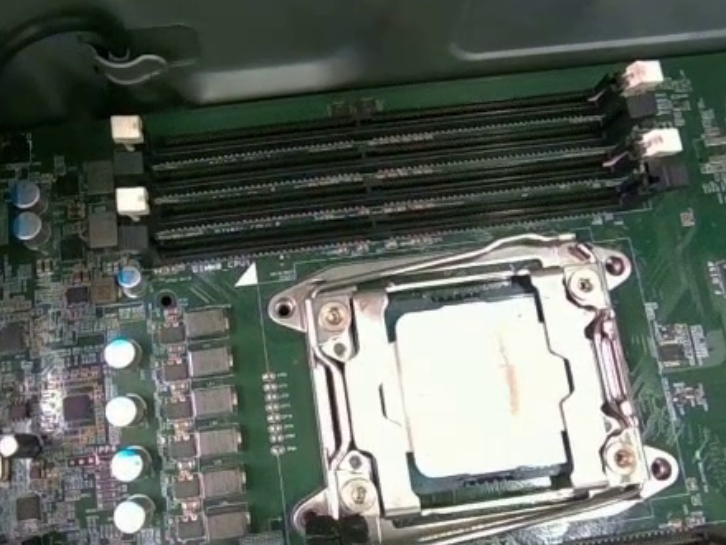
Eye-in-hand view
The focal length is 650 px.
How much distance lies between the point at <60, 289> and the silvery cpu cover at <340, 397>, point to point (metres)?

Approximately 0.08 m

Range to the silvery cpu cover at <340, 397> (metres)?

Approximately 0.17 m

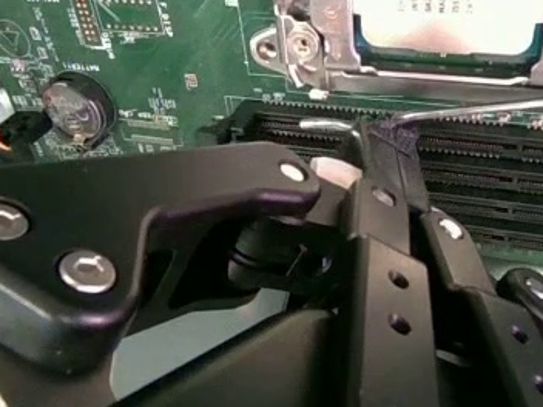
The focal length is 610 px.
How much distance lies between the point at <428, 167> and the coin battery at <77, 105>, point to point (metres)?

Approximately 0.11 m

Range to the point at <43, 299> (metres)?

Approximately 0.07 m

